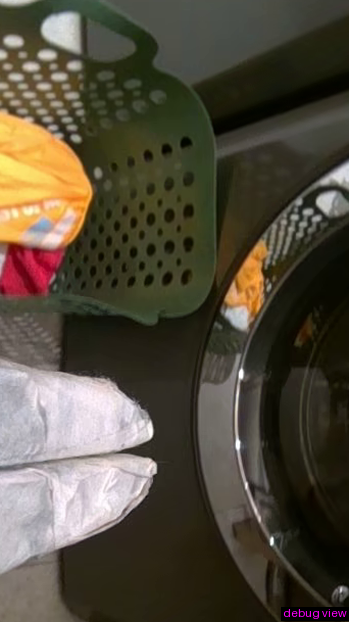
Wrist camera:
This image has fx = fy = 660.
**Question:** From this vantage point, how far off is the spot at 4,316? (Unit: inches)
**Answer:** I'd estimate 35.3 in.

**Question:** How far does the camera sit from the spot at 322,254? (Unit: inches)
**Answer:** Around 26.4 in.

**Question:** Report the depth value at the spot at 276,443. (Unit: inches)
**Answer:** About 27.0 in from the camera.

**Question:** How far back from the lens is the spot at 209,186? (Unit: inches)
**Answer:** About 30.5 in from the camera.

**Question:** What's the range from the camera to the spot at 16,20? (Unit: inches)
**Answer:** About 24.1 in.

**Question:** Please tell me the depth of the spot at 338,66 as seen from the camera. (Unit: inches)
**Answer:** The depth is 29.6 in.

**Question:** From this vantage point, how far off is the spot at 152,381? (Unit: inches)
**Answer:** The camera is 31.8 in from the spot at 152,381.

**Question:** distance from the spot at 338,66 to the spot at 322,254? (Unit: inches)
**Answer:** That's roughly 8.6 in.

